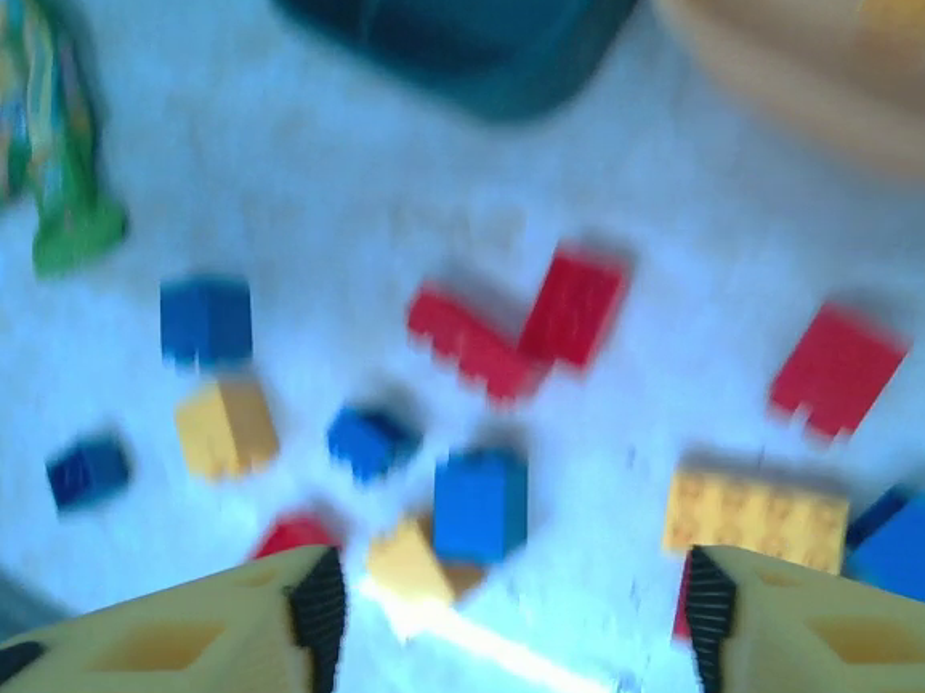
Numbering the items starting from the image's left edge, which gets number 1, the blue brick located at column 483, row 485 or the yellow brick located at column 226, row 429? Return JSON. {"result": "the yellow brick"}
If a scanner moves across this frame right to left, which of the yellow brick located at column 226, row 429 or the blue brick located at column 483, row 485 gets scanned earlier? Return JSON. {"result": "the blue brick"}
